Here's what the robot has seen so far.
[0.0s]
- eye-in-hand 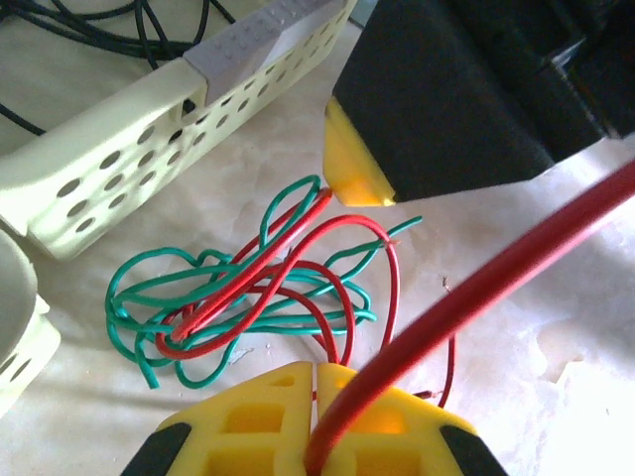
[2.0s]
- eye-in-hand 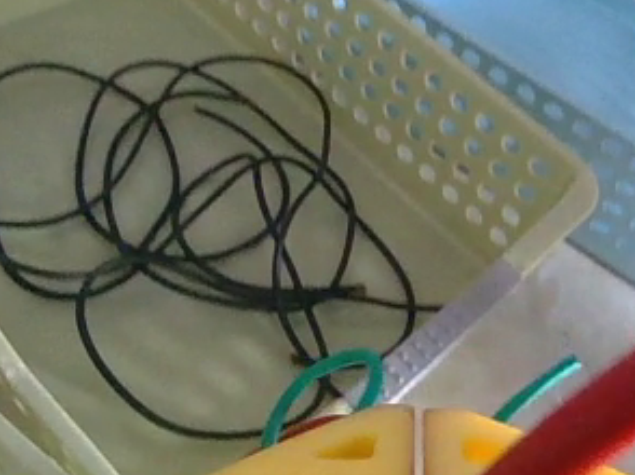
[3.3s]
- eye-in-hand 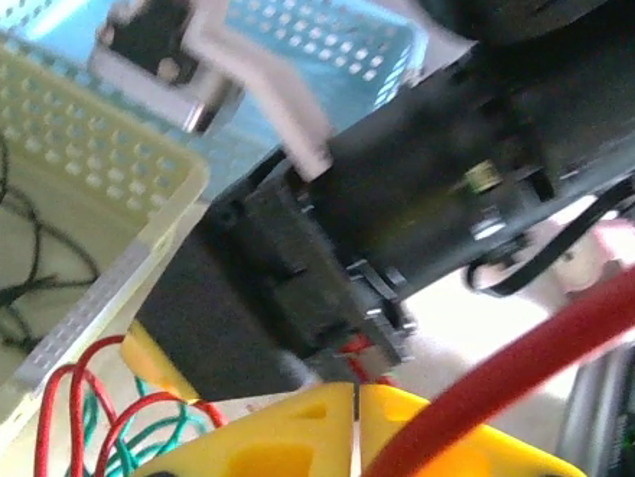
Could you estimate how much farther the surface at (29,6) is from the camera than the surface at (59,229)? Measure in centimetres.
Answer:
6.1
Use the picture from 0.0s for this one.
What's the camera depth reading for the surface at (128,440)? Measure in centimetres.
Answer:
14.0
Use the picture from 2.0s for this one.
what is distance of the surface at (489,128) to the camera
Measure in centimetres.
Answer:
35.4
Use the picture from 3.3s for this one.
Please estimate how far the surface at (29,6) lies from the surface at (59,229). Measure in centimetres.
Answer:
18.3
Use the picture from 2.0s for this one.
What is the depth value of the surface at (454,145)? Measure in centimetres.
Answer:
37.2
